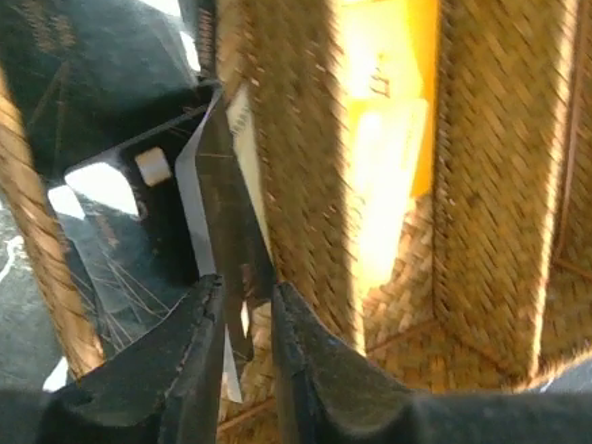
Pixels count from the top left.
In this image, the depth of point (291, 276) is roughly 22.1 cm.
The distance between the lens and point (29, 167) is 12.2 cm.
From the lens, point (340, 232) is about 17.5 cm away.
